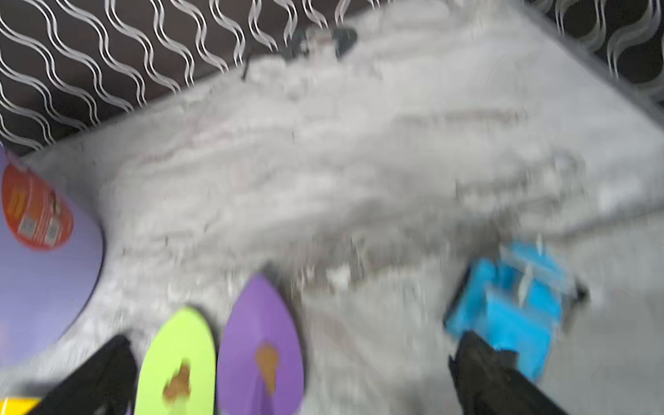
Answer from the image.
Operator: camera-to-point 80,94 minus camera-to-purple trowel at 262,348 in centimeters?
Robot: 15 centimetres.
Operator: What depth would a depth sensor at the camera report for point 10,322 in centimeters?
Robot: 25 centimetres.
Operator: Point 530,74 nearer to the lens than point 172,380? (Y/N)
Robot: N.
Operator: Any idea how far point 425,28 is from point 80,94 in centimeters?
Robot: 49 centimetres.
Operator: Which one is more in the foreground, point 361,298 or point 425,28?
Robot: Point 361,298.
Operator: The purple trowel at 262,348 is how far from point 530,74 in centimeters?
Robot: 36 centimetres.
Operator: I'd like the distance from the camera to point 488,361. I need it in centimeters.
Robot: 8 centimetres.
